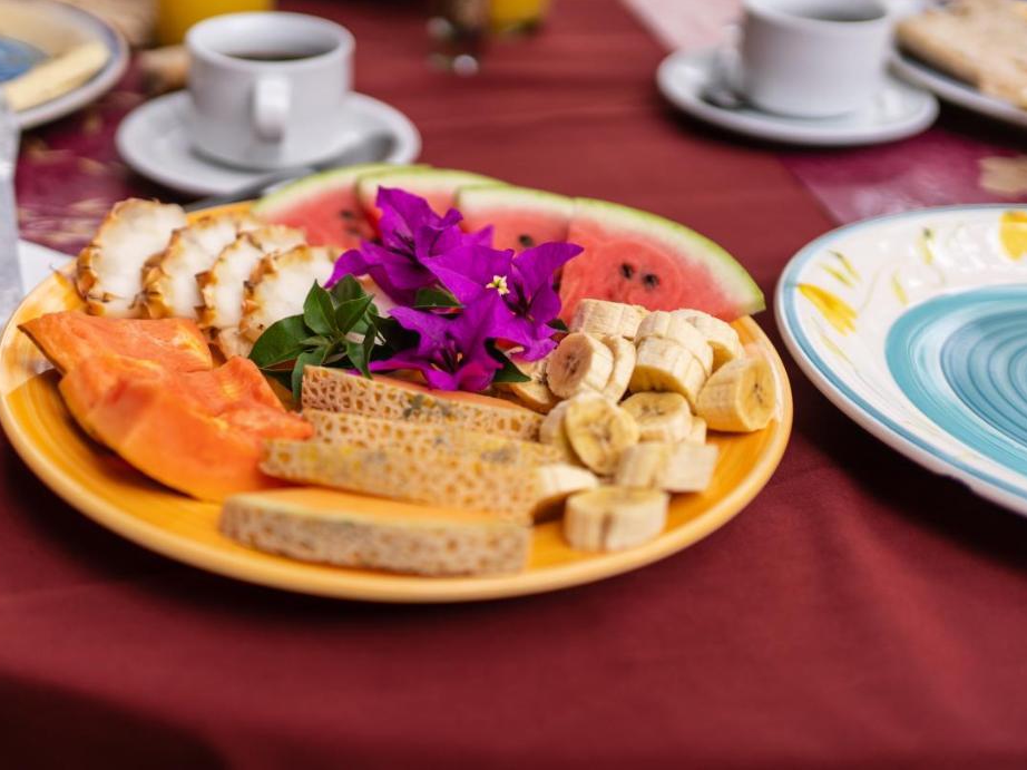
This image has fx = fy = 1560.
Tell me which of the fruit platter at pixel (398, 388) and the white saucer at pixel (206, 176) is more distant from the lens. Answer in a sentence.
Looking at the fruit platter at pixel (398, 388) and the white saucer at pixel (206, 176), the one further back is the white saucer.
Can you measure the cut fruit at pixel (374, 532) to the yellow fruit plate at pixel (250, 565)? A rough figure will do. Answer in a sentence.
A string stretched from the cut fruit at pixel (374, 532) to the yellow fruit plate at pixel (250, 565) would measure 4 cm.
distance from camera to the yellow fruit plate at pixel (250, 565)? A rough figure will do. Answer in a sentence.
From where the picture was taken, the yellow fruit plate at pixel (250, 565) is about 48 cm away.
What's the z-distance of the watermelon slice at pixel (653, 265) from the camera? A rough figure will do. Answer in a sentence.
The depth of the watermelon slice at pixel (653, 265) is 68 cm.
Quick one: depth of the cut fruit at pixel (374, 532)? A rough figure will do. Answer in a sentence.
From where the picture was taken, the cut fruit at pixel (374, 532) is about 48 cm away.
